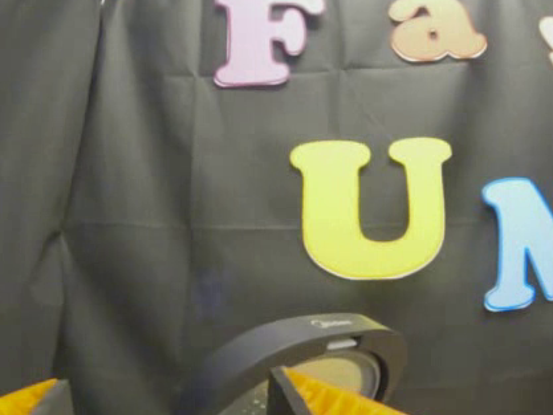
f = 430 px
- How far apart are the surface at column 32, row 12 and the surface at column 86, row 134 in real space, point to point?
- 15.9 in.
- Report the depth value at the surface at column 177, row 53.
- 40.9 in.
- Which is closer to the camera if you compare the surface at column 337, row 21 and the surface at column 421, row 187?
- The surface at column 421, row 187.
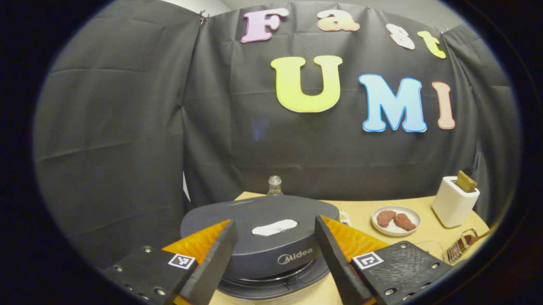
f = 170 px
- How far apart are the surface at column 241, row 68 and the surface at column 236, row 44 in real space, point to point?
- 8.5 in.
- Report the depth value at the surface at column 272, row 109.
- 29.7 in.
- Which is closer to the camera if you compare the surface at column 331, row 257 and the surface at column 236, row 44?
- The surface at column 331, row 257.
